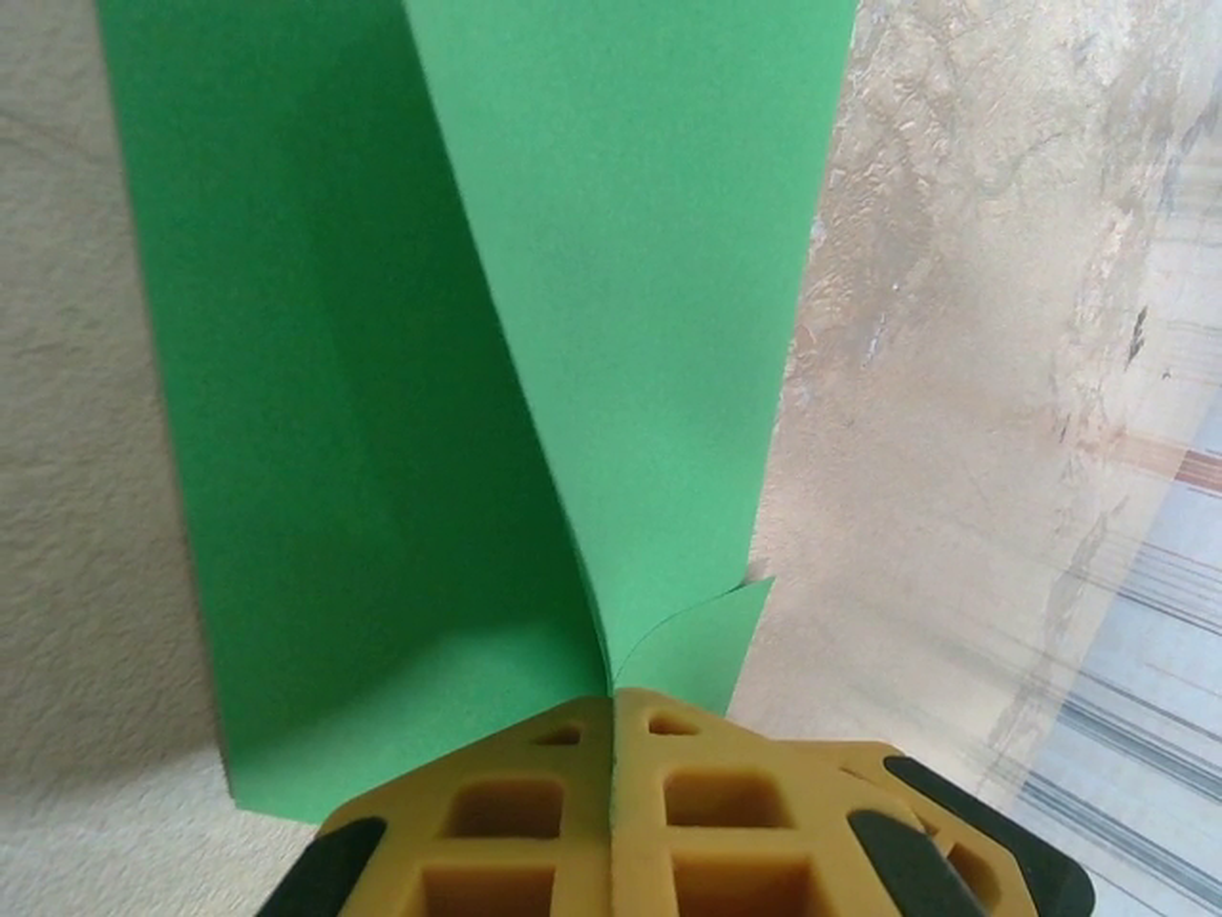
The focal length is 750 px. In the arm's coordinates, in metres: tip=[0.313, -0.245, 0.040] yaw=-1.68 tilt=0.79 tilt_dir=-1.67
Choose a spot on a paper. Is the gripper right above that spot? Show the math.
Paper: pixel (417, 581)
Going straight down, the gripper lands at: (505, 646)
Gap right in the picture ≈ -0.012 m
Gap up in the picture ≈ 0.017 m
Picture right, in the arm's axes = (cos(yaw), sin(yaw)) = (cos(-1.68), sin(-1.68)) = (-0.109, -0.994)
Picture up, in the arm's axes = (-sin(yaw), cos(yaw)) = (0.994, -0.109)
Move = gap right · picture right + gap up · picture up = -0.012 · (-0.109, -0.994) + 0.017 · (0.994, -0.109) = (0.018, 0.010) m
New position = tip + move = (0.313, -0.245) + (0.018, 0.010) = (0.331, -0.235) m
Length of the move = √(0.018² + 0.010²) = 0.021 m
Lined up (within 0.02 m)? 0.021 ≥ 0.02, so no
